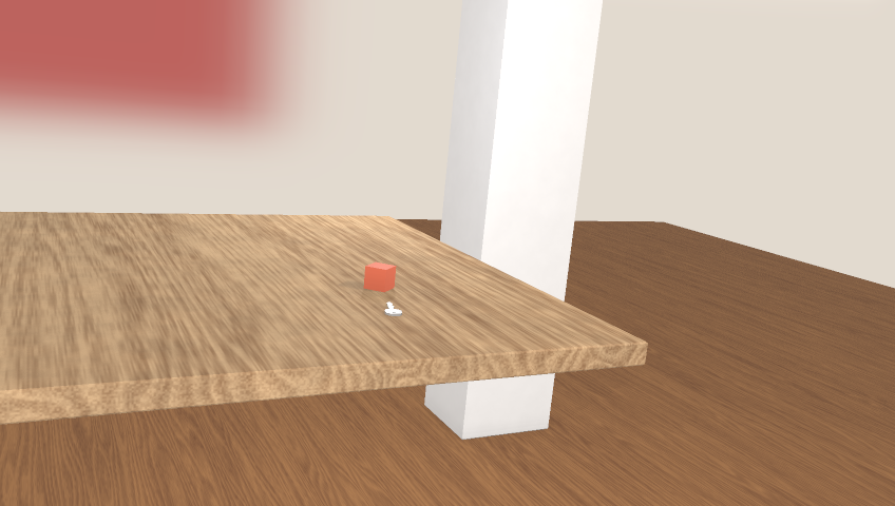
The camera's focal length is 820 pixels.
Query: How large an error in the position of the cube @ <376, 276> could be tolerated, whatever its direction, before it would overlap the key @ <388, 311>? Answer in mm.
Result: 55 millimetres
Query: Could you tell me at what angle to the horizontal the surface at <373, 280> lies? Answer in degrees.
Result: 90 deg
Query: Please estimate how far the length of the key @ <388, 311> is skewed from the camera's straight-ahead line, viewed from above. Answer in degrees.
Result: 12 deg
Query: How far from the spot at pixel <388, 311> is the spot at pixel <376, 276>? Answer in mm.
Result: 107 millimetres
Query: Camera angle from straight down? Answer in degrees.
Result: 78 deg
